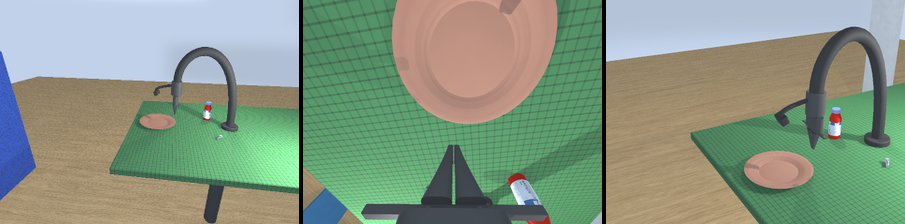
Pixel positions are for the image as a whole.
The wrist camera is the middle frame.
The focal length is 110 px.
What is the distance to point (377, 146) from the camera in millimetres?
241

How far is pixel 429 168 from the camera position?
10.67 inches

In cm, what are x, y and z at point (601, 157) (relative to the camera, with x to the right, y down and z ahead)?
(34.3, 10.5, 25.5)

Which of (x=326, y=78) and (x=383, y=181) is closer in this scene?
(x=326, y=78)

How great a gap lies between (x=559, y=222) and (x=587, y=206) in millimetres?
115

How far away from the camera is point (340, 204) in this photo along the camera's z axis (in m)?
1.597

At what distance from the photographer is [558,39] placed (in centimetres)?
15.5

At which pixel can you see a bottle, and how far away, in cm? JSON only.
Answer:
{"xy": [525, 194], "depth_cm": 23.9}

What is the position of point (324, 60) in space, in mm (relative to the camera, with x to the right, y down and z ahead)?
(-193, -77, 167)

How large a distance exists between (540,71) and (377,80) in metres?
0.249

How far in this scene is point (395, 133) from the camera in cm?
22.6

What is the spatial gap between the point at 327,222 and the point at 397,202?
2.163m

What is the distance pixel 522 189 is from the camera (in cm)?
24.9

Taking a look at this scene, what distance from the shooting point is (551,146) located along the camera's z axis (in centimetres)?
24.0

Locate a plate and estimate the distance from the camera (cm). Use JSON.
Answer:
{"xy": [472, 54], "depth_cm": 15.9}

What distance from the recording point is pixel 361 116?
0.685 ft

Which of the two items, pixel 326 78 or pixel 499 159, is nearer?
pixel 326 78

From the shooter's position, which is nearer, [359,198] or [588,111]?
[588,111]

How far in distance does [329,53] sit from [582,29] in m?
0.358
